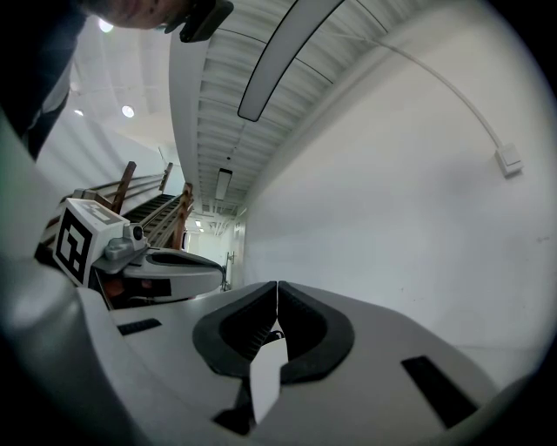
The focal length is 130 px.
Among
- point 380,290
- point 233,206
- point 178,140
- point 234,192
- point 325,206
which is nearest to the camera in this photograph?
point 380,290

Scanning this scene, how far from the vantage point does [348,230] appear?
51.5 centimetres

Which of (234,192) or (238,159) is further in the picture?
(234,192)

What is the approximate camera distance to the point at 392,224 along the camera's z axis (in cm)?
36.8

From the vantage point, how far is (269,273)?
3.450 feet

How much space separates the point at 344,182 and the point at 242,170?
51.36 inches

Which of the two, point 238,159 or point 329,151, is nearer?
point 329,151

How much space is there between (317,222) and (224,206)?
2.12 m

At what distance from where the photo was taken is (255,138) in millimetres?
1092

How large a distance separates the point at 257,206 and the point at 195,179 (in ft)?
2.85

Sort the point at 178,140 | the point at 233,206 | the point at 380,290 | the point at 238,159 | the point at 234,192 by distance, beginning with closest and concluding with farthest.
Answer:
the point at 380,290 → the point at 178,140 → the point at 238,159 → the point at 234,192 → the point at 233,206

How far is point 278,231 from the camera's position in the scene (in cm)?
100.3

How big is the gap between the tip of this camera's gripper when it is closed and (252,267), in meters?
1.37

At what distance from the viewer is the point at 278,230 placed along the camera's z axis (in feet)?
3.32

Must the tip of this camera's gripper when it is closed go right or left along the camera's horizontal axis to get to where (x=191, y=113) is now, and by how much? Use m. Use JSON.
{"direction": "left", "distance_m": 0.630}

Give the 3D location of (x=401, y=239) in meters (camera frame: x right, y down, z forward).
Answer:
(0.390, 0.057, 0.338)

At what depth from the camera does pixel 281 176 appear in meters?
1.07

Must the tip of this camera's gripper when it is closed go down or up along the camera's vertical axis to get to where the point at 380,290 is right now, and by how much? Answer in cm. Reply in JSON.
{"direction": "down", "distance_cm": 19.0}

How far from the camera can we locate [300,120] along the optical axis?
920 millimetres

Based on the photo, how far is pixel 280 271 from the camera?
91.0 cm

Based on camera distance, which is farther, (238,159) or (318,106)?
(238,159)

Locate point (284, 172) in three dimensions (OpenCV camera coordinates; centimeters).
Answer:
(2.4, -40.6, 104.0)

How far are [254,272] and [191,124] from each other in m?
1.45

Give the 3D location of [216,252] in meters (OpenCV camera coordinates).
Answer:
(-1.572, 0.742, 2.963)

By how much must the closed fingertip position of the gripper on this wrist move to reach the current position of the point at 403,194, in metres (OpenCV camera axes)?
(0.410, -0.142, 0.232)

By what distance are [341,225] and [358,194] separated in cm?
14.7

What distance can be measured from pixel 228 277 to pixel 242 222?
46.22 inches
